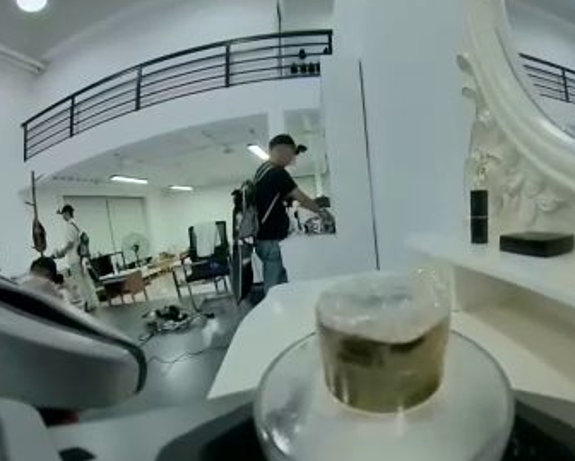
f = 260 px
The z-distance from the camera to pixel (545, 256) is 16 cm.
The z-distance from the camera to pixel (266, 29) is 397 cm.
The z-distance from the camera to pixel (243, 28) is 400 cm.
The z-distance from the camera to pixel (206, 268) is 336 cm.
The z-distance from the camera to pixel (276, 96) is 375 cm.
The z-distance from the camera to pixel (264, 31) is 397 cm.
